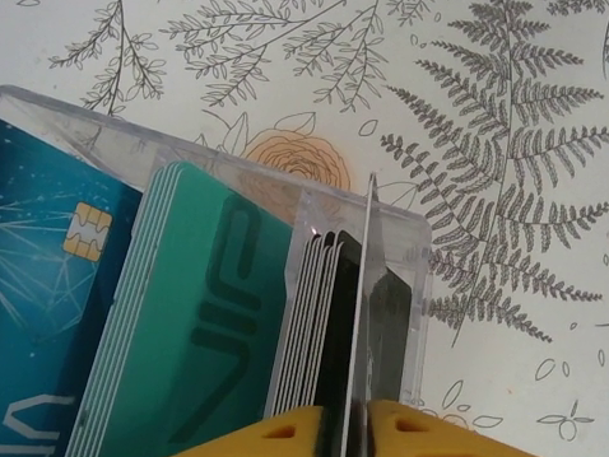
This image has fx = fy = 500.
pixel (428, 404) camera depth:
6.3 inches
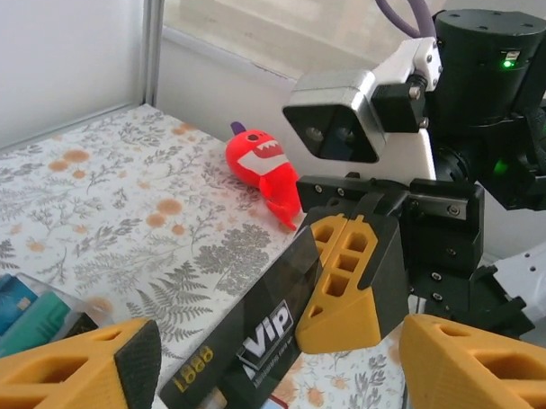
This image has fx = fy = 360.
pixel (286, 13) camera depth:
28.2 inches
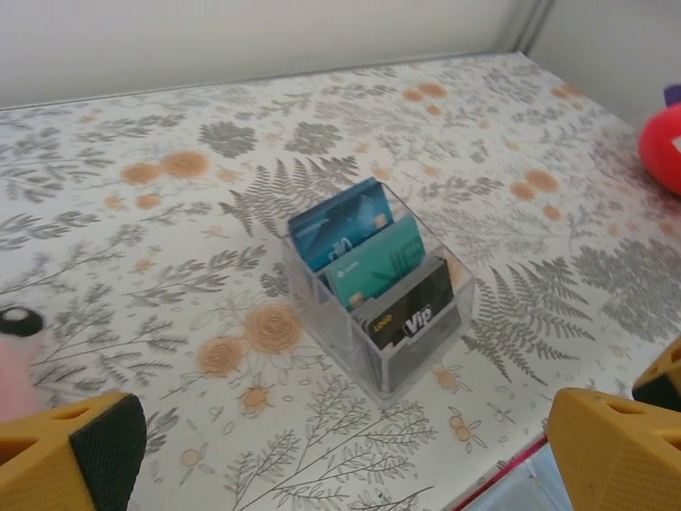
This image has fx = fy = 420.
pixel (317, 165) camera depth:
16.9 inches
